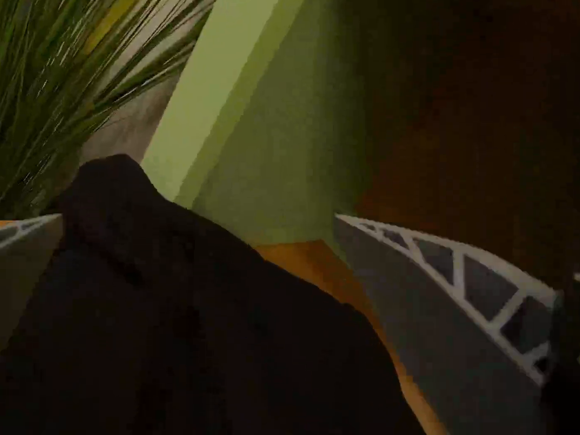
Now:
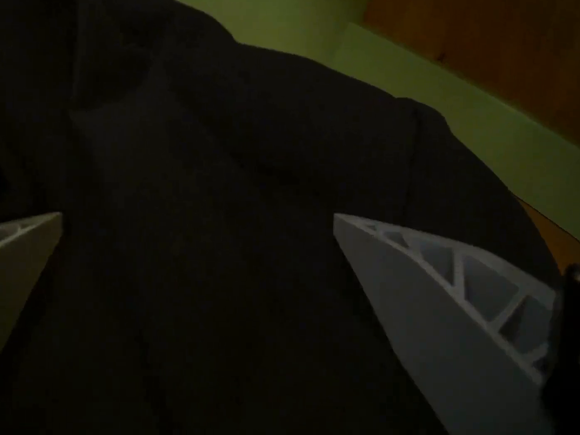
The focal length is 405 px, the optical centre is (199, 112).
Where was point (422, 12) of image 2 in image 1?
[397, 214]
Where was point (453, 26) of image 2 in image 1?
hidden
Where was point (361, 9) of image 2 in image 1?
[355, 200]
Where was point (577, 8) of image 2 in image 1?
[503, 240]
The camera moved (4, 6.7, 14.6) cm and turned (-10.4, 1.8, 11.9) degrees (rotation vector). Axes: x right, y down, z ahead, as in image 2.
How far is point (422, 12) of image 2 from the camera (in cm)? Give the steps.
In image 1: (397, 214)
Lens distortion: too large to triangulate
Depth ≈ 31.3 cm
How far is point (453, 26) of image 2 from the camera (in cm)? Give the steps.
In image 1: hidden, so can't triangulate
Depth ≈ 30.0 cm
